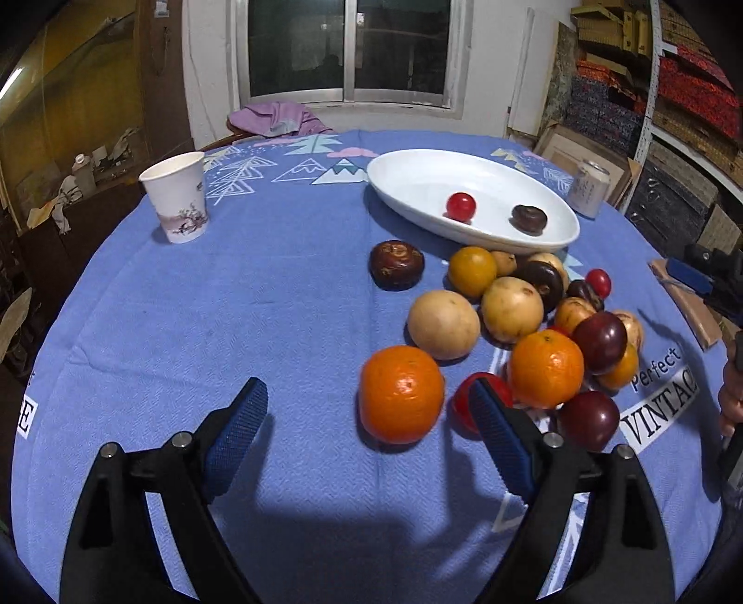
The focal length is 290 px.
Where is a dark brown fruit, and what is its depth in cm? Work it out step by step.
Pixel: (395, 263)
Endpoints: (369, 265), (424, 265)
Apparent size = 424 − 369 = 55 px
Physical size ≈ 4.1 cm
Depth = focal length × physical size / apparent size = 290 × 4.1 / 55 = 21.6 cm
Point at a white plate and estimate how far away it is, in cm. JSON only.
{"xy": [416, 181], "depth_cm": 34.3}
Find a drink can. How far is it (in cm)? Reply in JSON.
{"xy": [589, 189], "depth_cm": 32.1}
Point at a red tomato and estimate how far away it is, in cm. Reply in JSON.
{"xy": [460, 403], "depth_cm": 13.1}
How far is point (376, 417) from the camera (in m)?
0.11
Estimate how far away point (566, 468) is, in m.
0.05
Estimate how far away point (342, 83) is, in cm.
113.8
